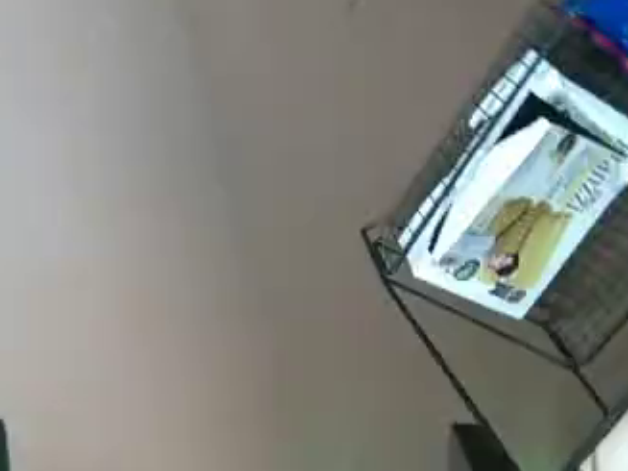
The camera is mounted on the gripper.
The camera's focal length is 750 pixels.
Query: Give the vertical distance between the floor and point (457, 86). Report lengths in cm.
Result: 0.0
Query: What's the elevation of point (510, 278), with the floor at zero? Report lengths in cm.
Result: 5.4
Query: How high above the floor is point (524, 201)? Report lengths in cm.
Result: 6.3
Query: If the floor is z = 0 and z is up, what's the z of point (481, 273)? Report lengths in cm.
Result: 5.7
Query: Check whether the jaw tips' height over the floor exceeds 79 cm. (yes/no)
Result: no
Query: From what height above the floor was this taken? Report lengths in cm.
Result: 46.4
